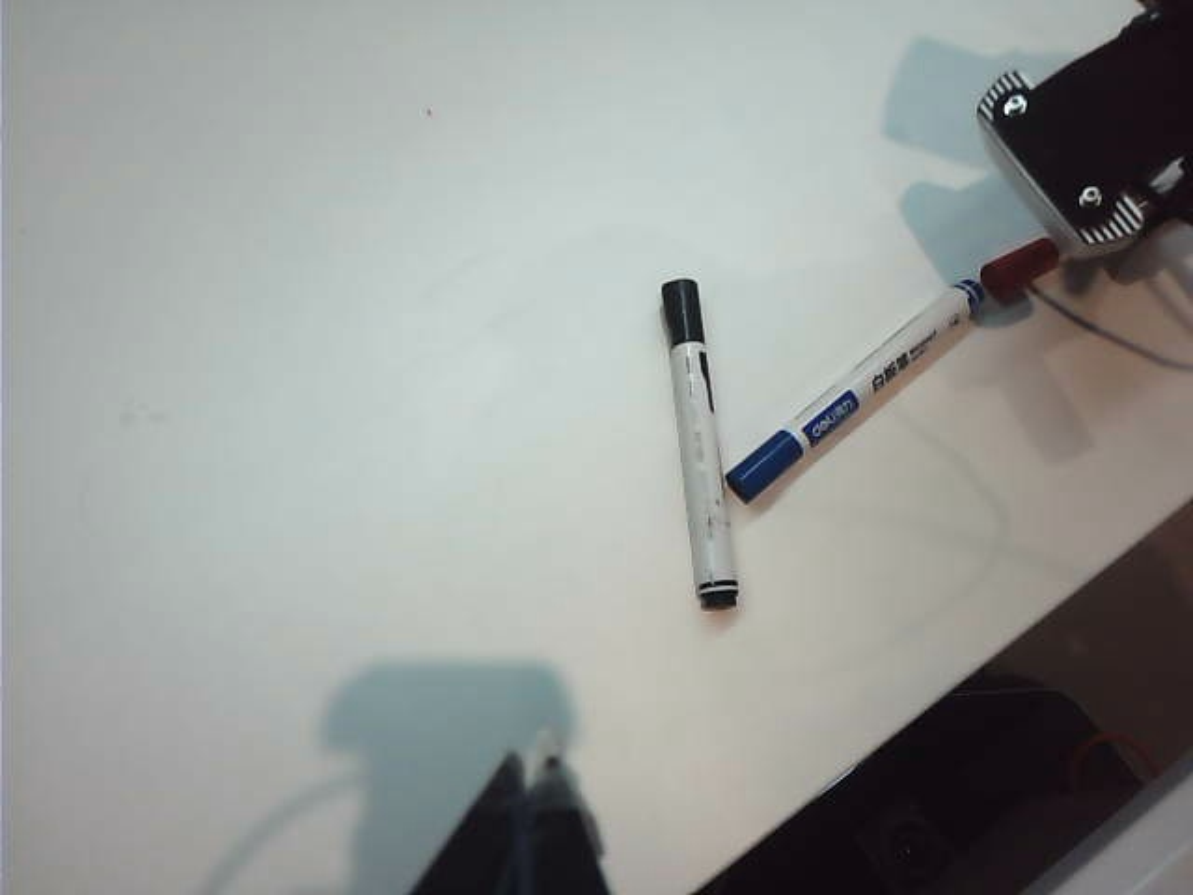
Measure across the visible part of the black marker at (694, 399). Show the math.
True size ≈ 14.3 cm
Opposite edges: (680, 281), (719, 608)
Size in the image = √((719 - 680)² + (608 - 281)²) = 329 px
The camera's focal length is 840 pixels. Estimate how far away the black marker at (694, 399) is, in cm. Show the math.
Depth = focal length · true size / size in the image = 840 · 14.3 / 329 = 36.5 cm
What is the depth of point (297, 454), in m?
0.36
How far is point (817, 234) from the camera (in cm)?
40.0
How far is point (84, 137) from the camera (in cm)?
41.2
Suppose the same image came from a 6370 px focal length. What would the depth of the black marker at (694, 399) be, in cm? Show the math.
Depth = focal length · true size / size in the image = 6370 · 14.3 / 329 = 276.9 cm
